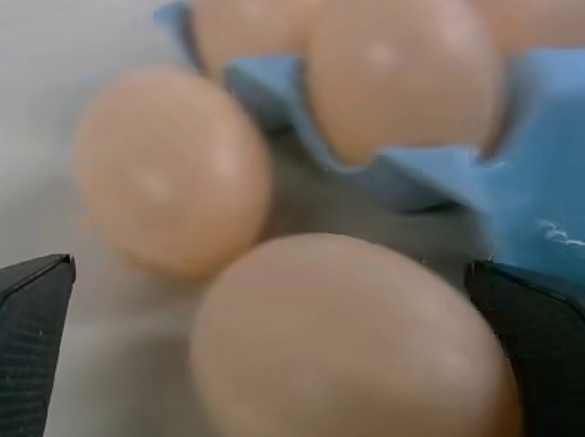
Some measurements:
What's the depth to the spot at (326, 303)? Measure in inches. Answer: 3.1
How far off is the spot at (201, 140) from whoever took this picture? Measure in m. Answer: 0.107
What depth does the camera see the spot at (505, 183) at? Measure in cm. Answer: 10.9
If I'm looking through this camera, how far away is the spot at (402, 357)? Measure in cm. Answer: 7.4
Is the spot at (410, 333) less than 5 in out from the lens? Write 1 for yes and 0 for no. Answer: 1
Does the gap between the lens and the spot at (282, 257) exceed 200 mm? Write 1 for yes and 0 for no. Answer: 0
